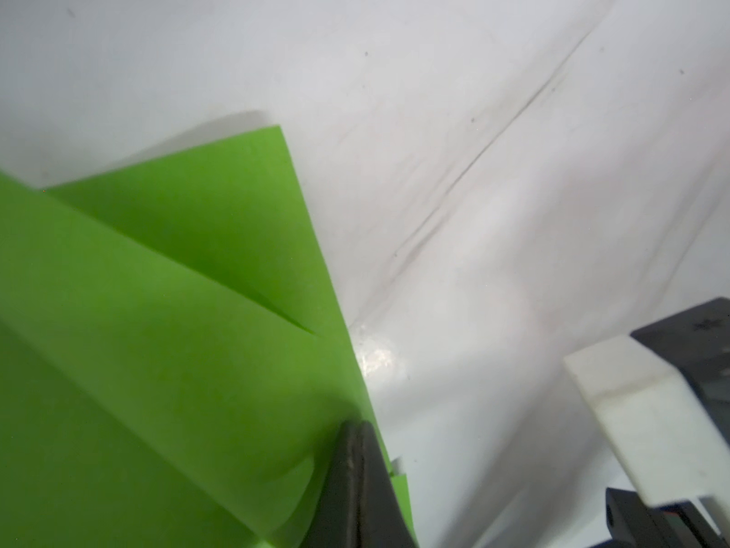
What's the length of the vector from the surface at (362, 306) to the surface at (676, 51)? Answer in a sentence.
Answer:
From the surface at (362, 306) to the surface at (676, 51) it is 17.8 cm.
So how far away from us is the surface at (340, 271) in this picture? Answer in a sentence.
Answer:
In camera coordinates, the surface at (340, 271) has a depth of 8.9 cm.
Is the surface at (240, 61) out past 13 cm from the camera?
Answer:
no
